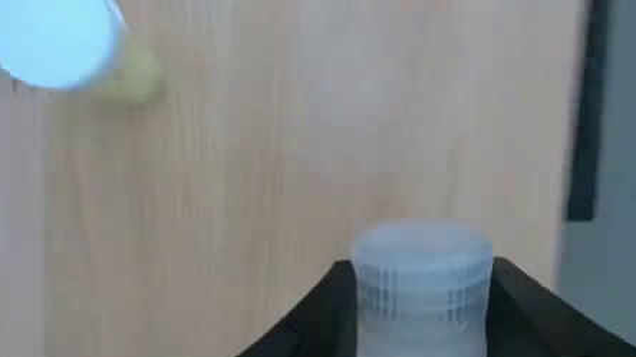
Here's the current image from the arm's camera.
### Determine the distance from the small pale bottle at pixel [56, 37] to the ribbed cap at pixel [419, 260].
~9.3cm

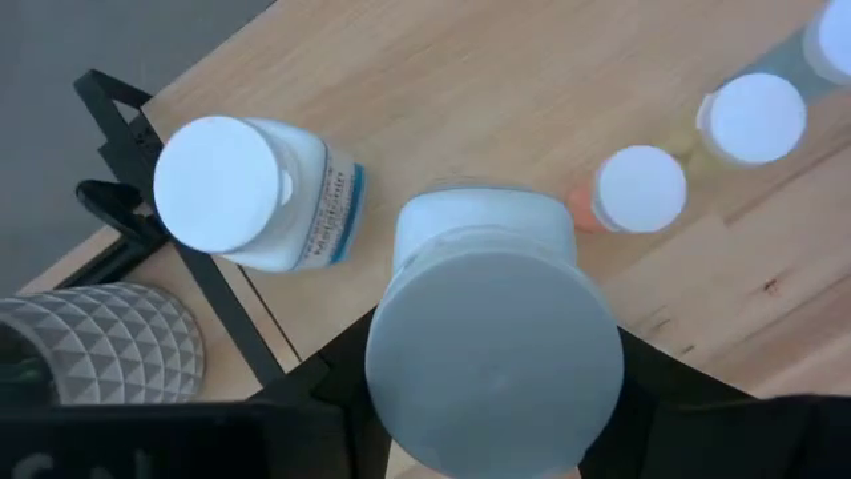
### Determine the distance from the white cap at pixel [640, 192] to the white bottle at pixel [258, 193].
~11.0cm

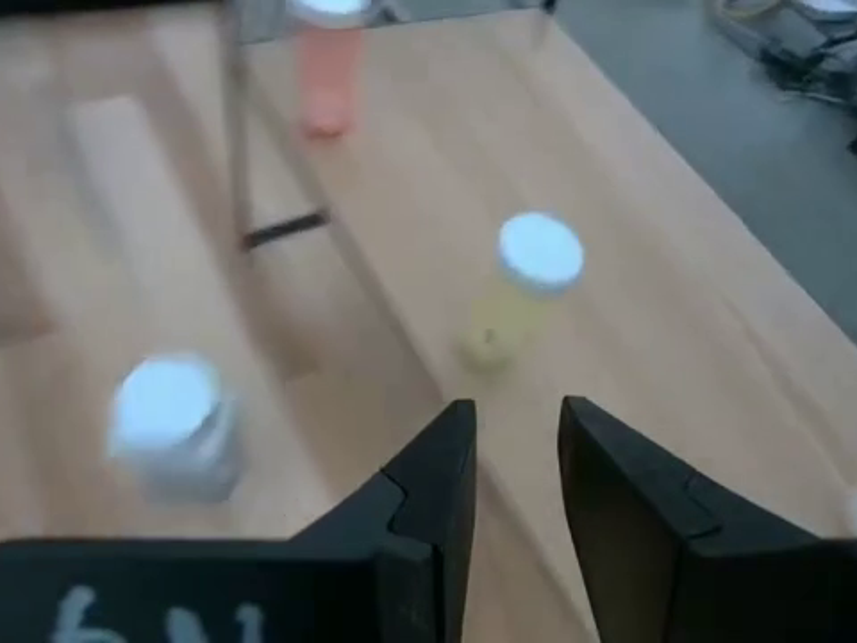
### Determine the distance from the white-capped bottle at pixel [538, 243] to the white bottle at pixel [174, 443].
~16.9cm

